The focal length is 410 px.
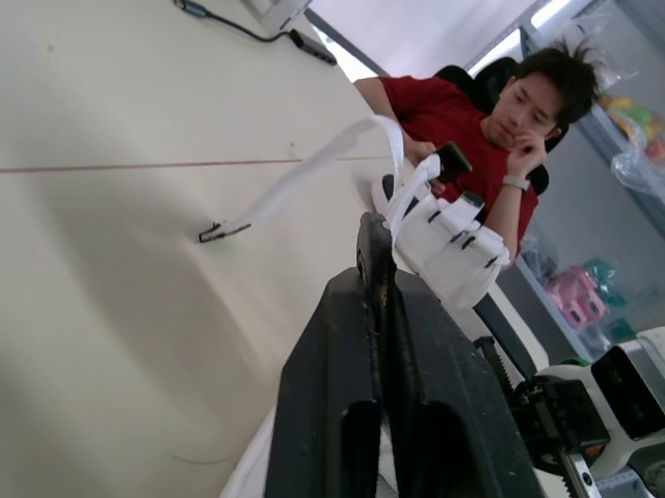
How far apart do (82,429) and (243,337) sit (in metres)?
0.077

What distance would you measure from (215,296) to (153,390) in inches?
2.21

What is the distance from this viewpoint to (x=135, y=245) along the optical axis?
17.3 centimetres

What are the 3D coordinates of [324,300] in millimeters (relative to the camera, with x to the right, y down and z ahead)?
(-2, 9, 77)

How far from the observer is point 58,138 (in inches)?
6.84

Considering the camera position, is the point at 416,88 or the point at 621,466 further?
the point at 416,88

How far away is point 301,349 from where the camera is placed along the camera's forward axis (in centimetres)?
6.8

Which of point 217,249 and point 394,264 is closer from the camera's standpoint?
point 394,264

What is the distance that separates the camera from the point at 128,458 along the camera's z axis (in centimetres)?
12.5

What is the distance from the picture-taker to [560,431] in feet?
0.717

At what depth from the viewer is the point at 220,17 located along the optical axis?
0.374 metres

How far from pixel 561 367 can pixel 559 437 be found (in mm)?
54

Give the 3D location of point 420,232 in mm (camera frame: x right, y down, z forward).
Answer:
(81, -17, 384)

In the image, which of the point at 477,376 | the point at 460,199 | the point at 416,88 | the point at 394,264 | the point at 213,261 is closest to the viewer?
the point at 477,376

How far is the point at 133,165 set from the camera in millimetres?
198

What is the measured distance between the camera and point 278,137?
34.4cm

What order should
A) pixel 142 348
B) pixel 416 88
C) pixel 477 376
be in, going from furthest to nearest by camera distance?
pixel 416 88
pixel 142 348
pixel 477 376

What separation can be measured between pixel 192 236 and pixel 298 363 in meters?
0.152

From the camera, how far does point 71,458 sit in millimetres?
115

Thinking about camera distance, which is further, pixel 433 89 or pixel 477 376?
pixel 433 89

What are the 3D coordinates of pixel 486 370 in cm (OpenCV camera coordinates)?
(2.5, 1.9, 6.6)

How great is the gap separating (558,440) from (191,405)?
0.192m

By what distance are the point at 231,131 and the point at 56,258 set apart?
0.171m
